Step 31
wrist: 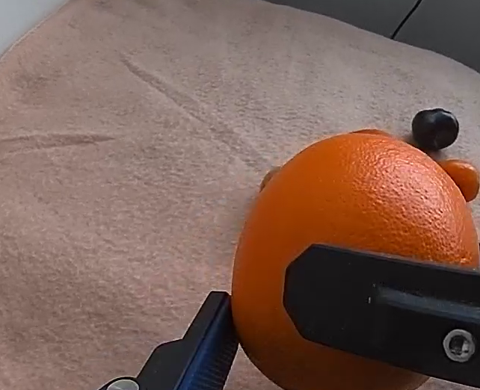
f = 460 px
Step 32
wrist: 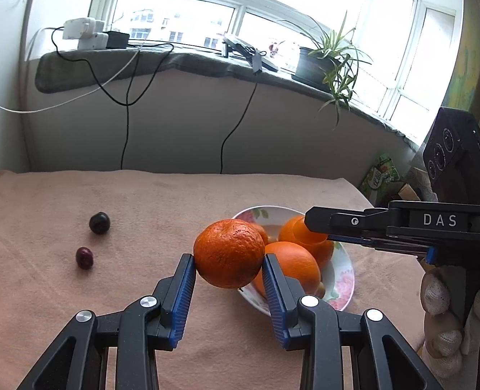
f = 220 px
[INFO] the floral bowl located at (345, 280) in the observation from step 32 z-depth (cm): 24.7
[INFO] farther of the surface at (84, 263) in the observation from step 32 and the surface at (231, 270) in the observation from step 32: surface at (84, 263) in the observation from step 32
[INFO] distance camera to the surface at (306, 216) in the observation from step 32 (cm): 15.7
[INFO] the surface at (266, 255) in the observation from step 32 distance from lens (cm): 11.7
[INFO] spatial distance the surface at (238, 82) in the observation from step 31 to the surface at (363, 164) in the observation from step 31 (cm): 17.7
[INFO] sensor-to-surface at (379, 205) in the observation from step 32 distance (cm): 83.7
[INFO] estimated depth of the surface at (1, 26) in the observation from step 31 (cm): 22.3
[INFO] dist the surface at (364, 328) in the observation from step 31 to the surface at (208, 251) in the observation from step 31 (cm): 11.5
